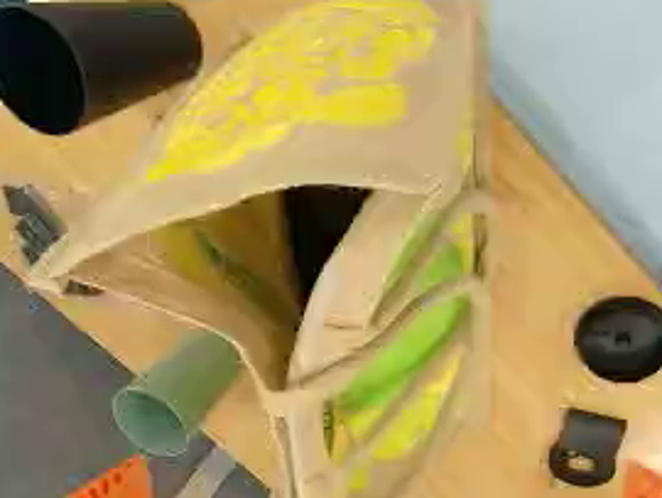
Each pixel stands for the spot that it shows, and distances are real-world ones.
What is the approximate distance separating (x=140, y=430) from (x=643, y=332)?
53.5 centimetres

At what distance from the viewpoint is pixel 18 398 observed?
2.536ft

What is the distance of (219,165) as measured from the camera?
290 mm

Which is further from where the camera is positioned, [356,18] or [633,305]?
[633,305]

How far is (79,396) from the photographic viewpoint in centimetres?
82.2

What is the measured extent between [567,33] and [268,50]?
0.880 meters

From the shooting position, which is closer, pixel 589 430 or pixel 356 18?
pixel 356 18

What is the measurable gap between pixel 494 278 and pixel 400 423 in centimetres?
18.5

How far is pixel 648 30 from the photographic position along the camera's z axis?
3.471 ft

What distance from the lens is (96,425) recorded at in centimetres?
80.7

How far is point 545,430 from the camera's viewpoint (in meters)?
0.627

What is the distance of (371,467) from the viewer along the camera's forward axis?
1.510 feet

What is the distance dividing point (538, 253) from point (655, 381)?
18.4 centimetres

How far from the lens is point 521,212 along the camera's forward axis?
0.545 meters

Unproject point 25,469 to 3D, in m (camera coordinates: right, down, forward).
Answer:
(-0.376, 0.273, 0.719)

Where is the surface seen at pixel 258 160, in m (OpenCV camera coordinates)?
(-0.031, -0.037, 0.271)

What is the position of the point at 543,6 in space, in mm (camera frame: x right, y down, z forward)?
(386, -431, 1113)

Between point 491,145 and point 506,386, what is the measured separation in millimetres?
263

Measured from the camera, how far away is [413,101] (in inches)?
11.67

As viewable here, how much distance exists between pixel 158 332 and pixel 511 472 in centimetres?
49.5

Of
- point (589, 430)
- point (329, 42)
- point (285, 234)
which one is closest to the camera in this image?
point (329, 42)

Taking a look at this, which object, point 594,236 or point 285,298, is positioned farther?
point 594,236

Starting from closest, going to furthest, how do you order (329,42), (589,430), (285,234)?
(329,42), (285,234), (589,430)
